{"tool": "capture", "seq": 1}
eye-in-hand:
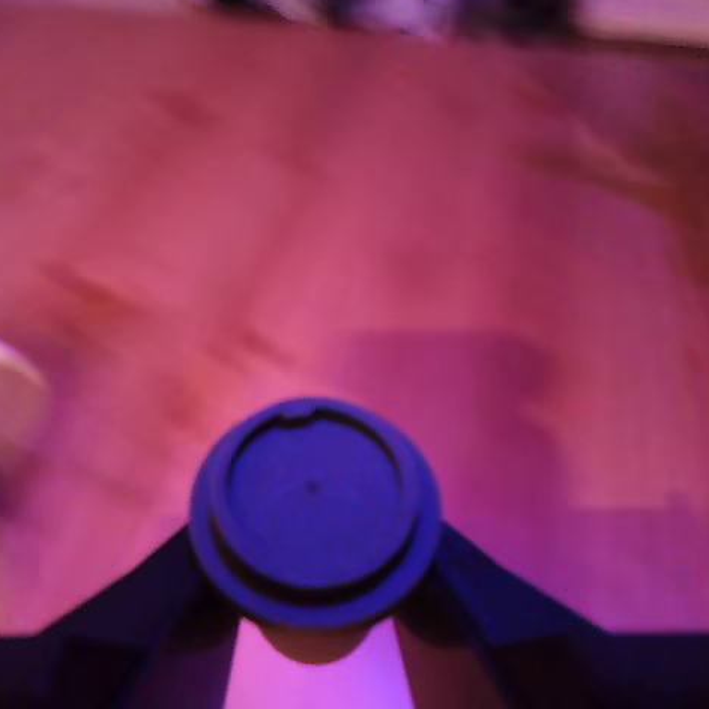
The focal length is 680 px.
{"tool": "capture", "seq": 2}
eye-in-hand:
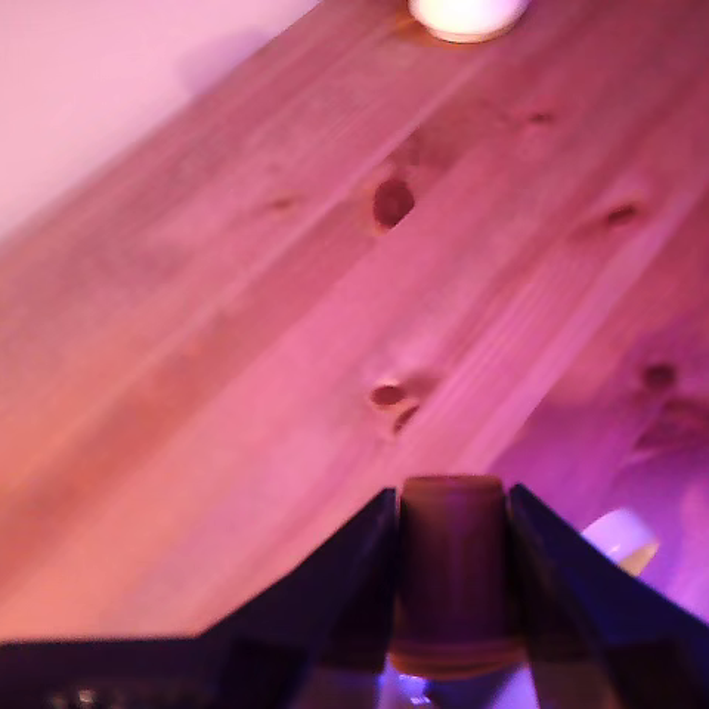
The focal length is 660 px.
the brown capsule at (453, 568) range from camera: 4 inches
